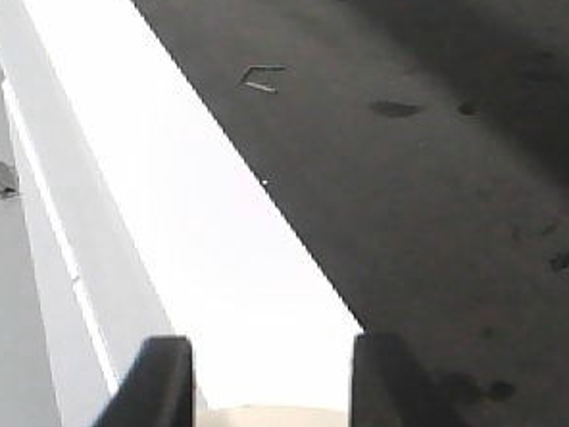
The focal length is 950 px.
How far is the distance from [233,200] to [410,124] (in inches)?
5.19

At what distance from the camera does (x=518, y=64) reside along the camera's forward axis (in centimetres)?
53.3

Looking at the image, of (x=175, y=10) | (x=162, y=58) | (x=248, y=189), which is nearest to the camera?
(x=248, y=189)

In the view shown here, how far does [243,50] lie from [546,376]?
0.938ft

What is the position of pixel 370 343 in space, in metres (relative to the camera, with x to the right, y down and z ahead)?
(0.011, 0.016, 0.119)

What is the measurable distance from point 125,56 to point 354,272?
190mm

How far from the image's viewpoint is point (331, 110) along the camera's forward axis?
48.8 cm

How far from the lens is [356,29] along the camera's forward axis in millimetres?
572

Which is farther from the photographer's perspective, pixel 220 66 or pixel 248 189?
pixel 220 66

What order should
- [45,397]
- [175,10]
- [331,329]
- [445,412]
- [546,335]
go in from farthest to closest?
[45,397]
[175,10]
[546,335]
[331,329]
[445,412]

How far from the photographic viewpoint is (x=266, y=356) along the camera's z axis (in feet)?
1.026

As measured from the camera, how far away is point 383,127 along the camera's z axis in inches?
18.63

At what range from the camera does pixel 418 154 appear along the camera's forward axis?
17.82 inches

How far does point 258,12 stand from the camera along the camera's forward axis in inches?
23.40

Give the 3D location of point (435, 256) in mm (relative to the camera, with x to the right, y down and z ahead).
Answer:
(61, 17, 388)

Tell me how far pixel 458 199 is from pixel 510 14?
215mm

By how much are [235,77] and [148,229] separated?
171 mm

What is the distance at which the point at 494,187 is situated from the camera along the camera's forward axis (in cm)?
42.9

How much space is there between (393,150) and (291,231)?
0.109 m

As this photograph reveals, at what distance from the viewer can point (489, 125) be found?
1.559 ft

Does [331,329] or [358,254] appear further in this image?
[358,254]

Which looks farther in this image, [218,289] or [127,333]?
[127,333]

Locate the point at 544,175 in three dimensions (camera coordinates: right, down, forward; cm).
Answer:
(11.8, -1.7, 43.7)
